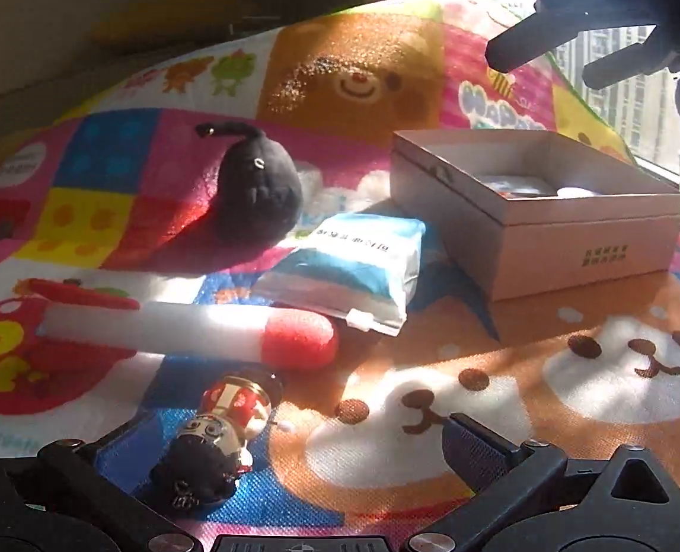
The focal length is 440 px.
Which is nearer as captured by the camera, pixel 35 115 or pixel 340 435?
pixel 340 435

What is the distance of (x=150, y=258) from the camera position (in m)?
0.344

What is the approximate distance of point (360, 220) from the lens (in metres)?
0.278

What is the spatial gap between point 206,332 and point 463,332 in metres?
0.144

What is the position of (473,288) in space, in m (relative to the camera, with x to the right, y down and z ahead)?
(0.091, 0.007, 0.293)

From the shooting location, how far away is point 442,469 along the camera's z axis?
6.72 inches

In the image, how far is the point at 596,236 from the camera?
0.886 ft

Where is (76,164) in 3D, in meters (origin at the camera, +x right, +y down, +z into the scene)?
(-0.261, -0.117, 0.381)

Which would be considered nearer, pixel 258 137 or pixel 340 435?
pixel 340 435

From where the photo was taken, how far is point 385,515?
152 millimetres

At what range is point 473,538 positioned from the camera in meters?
0.062

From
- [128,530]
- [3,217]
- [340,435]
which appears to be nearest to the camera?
[128,530]

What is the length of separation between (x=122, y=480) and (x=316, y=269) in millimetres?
164

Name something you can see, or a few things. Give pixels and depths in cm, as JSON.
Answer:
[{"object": "small doll", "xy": [217, 439], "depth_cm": 14.0}, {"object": "cartoon mat", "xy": [359, 78], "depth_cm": 44.8}, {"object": "black plush", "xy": [261, 191], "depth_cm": 33.4}, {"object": "white tube", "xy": [193, 330], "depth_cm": 21.5}, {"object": "blue-and-white packet", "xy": [353, 273], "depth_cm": 23.3}, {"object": "box", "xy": [537, 214], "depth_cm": 25.2}]

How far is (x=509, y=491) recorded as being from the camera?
76 millimetres

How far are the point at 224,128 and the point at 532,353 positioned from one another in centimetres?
28.3

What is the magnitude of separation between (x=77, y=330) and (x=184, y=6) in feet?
3.010

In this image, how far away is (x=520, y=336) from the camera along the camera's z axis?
24.6cm
